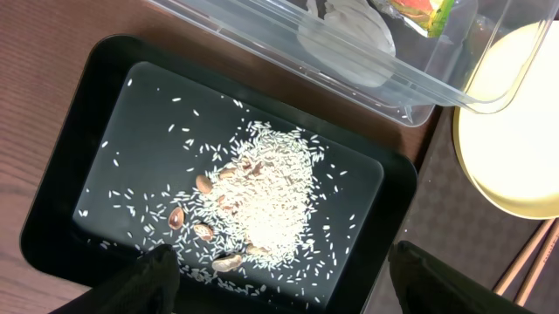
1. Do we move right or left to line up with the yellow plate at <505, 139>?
I'm going with right.
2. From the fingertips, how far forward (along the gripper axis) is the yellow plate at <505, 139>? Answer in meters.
Roughly 0.191 meters ahead of the tips.
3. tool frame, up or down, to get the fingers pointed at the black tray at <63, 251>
It's down.
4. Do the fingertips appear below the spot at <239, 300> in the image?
No.
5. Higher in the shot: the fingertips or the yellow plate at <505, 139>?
In the shot, the yellow plate at <505, 139> appears higher than the fingertips.
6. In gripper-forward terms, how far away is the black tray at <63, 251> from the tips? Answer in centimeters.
10.5 centimeters or so.
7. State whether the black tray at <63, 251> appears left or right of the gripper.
Left, that's it.
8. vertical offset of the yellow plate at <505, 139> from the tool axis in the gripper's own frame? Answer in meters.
Go 0.036 meters down.
